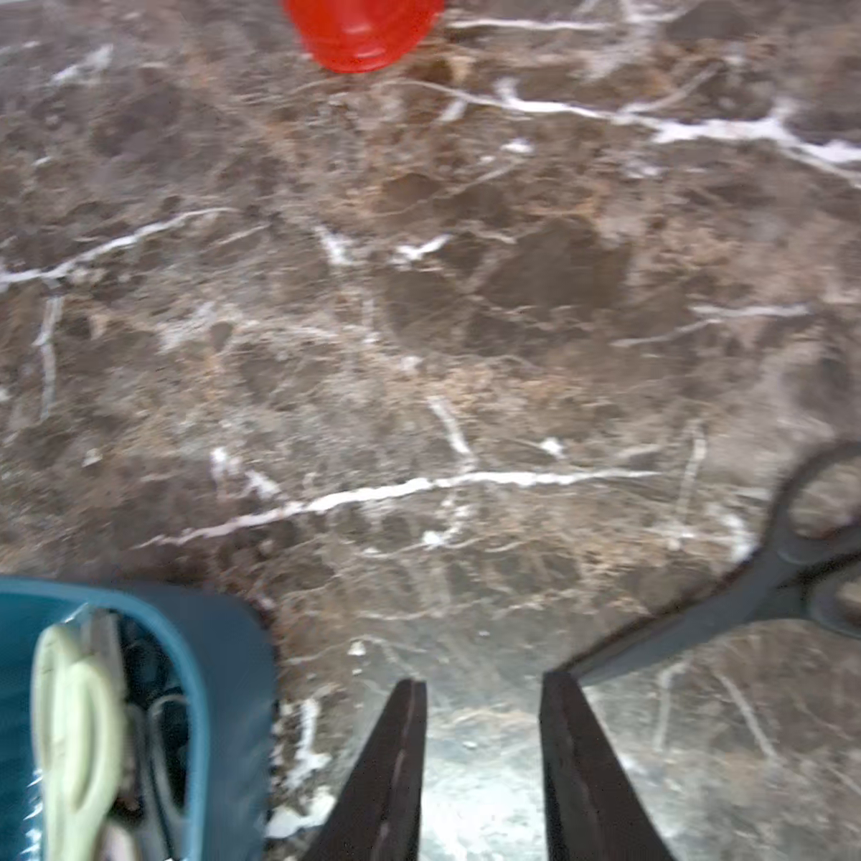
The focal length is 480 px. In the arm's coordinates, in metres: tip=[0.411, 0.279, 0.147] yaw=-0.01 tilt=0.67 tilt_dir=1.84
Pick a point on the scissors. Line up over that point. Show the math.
Scissors: pixel (796, 572)
Going straight down, the gripper lands at: (536, 602)
Gap right in the image ≈ 0.106 m
Gap up in the image ≈ 0.015 m
Image right, in the arm's axes = (cos(yaw), sin(yaw)) = (cos(-0.01), sin(-0.01)) = (1.000, -0.010)
Image up, in the arm's axes = (-sin(yaw), cos(yaw)) = (0.010, 1.000)
Move = gap right × image right + gap up × image up = 0.106 × (1.000, -0.010) + 0.015 × (0.010, 1.000) = (0.106, 0.014) m
Target = tip + move = (0.411, 0.279) + (0.106, 0.014) = (0.517, 0.293) m
Distance to move = √(0.106² + 0.014²) = 0.107 m
Lined up before the move (within 0.02 m)? 0.107 ≥ 0.02, so no
